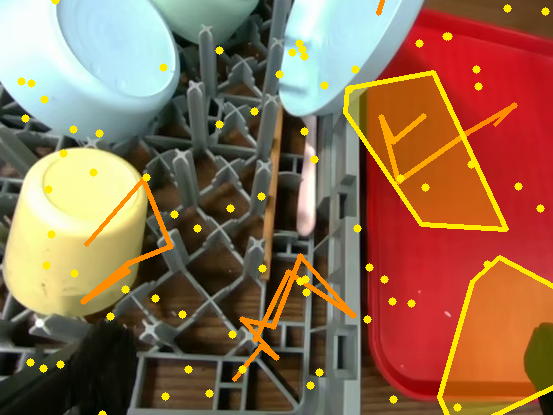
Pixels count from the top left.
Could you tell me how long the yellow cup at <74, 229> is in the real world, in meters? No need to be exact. 0.09m.
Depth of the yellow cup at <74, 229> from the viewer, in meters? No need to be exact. 0.20m.
